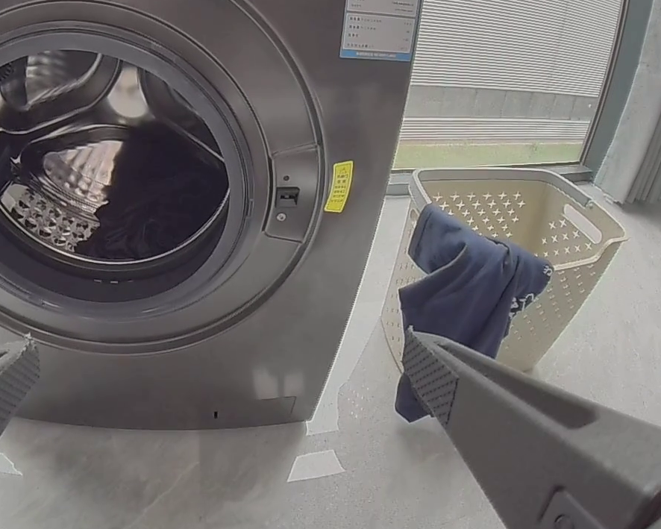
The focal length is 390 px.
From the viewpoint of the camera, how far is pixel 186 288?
1.321 ft

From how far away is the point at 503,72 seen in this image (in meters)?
1.268

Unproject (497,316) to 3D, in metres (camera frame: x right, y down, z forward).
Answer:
(0.234, 0.079, 0.561)

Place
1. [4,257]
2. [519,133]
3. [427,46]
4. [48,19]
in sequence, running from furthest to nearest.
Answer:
[519,133] → [427,46] → [4,257] → [48,19]

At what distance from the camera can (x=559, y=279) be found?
0.644m

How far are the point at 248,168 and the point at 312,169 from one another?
0.194ft

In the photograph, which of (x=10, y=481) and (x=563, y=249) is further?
(x=563, y=249)

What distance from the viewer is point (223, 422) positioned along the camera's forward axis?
0.616m

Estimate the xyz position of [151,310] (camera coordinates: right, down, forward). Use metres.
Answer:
(-0.194, 0.060, 0.413)

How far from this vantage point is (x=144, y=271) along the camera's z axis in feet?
1.448

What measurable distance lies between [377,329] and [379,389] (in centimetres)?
14.6

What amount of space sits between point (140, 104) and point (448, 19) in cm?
102.0

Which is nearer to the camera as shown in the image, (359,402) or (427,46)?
(359,402)

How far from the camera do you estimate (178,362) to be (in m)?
0.480

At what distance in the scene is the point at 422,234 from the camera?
0.633m

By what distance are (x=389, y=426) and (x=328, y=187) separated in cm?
51.8

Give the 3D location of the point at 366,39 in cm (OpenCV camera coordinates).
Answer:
(3.7, -17.2, 27.7)

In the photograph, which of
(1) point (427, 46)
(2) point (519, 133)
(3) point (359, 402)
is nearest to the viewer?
(3) point (359, 402)

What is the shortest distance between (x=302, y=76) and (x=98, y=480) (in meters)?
0.634

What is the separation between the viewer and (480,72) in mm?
1233

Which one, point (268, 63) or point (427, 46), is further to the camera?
point (427, 46)

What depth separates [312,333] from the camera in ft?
1.656

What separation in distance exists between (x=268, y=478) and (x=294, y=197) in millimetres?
473
